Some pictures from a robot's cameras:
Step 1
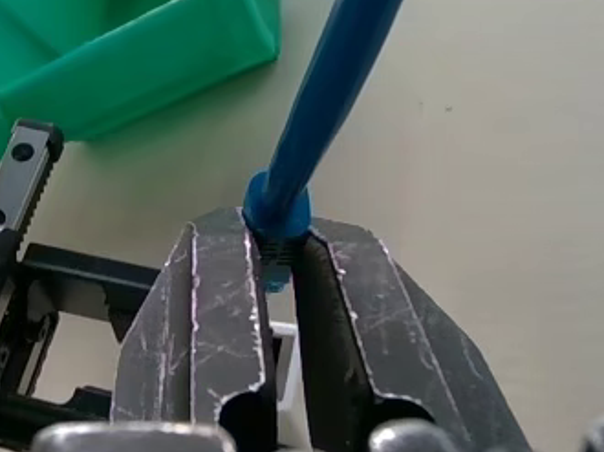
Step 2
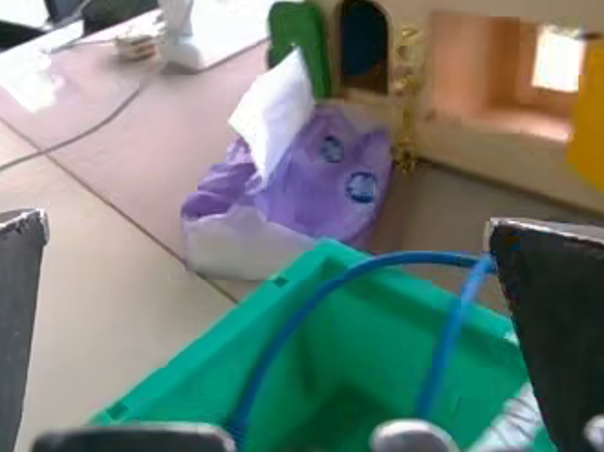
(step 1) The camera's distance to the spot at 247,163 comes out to 9.5 inches.
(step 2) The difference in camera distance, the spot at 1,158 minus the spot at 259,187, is 6.7 inches.
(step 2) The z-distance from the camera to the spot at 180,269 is 17.0 inches.
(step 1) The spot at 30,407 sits 6.0 inches from the camera.
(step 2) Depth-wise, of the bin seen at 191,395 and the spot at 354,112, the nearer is the bin seen at 191,395.
